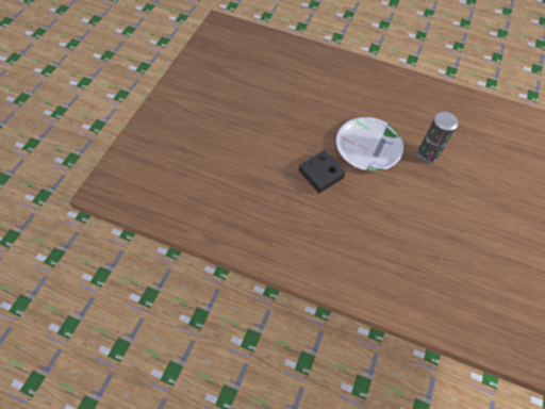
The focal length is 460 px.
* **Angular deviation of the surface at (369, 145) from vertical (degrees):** 90 deg
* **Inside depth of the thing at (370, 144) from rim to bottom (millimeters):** 14 mm
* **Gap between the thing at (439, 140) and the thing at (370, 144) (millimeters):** 39 mm
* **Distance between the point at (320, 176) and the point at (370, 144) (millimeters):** 179 mm
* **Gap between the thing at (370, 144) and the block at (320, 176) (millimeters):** 28 mm
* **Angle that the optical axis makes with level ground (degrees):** 60 deg
